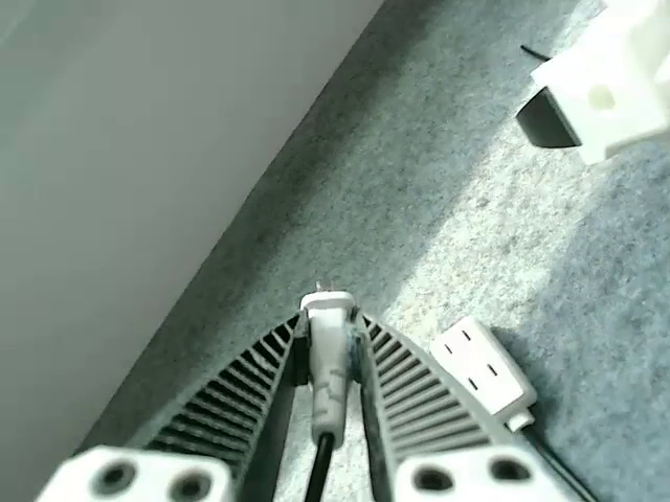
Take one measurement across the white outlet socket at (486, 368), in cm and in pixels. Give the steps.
Physical size ≈ 5.4 cm
Edge pixels: (447, 330), (527, 409)
Size in pixels = √((527 - 447)² + (409 - 330)²) = 112 px
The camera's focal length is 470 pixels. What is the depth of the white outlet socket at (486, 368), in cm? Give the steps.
Distance = focal length × physical size / size in pixels = 470 × 5.4 / 112 = 22.7 cm
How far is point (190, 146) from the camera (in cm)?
45.1
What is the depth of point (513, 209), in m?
0.290
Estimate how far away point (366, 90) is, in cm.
45.7
